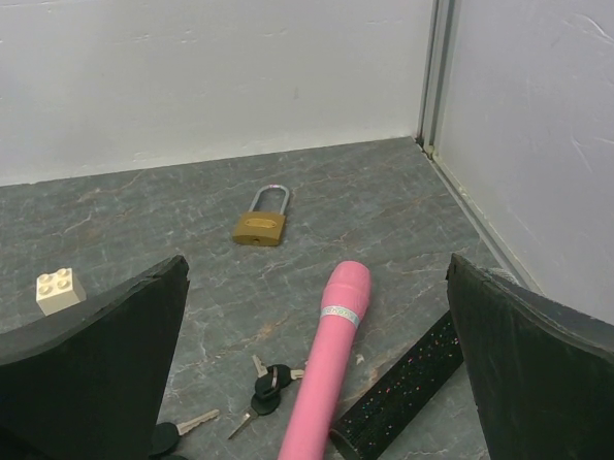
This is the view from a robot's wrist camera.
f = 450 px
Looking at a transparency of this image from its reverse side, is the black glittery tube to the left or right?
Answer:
Left.
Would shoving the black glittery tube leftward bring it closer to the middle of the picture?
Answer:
Yes.
